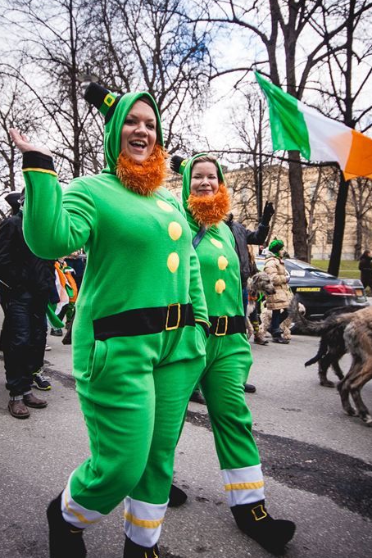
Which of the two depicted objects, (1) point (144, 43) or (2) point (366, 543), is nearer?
(2) point (366, 543)

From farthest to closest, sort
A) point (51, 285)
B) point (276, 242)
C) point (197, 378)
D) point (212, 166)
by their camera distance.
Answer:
1. point (276, 242)
2. point (51, 285)
3. point (212, 166)
4. point (197, 378)

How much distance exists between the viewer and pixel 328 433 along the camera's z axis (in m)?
4.06

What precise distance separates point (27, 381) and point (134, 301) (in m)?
3.23

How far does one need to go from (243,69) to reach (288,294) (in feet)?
35.3

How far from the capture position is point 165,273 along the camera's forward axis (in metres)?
1.82

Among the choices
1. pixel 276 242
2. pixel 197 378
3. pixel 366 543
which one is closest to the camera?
pixel 197 378

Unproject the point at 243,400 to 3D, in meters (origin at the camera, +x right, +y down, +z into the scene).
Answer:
(0.31, 0.64, 2.36)

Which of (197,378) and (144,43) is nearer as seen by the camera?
(197,378)

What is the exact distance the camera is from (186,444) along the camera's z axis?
3.63 m

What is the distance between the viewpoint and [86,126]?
19.2 m

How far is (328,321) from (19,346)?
135 inches

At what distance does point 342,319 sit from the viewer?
5050 mm

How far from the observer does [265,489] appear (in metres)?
2.86

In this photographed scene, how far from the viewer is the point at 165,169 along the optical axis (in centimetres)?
203

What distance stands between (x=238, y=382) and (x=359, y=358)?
2657mm

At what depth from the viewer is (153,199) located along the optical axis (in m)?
1.95

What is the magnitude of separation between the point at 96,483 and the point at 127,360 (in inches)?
18.5

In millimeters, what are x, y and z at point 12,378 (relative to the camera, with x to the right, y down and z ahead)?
(-1709, 979, 4394)

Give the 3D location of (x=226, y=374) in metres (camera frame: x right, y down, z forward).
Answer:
(0.22, 0.51, 2.39)

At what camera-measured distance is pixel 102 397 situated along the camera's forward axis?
1675 mm

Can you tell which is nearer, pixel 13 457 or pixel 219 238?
pixel 219 238

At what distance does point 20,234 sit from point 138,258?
3188mm
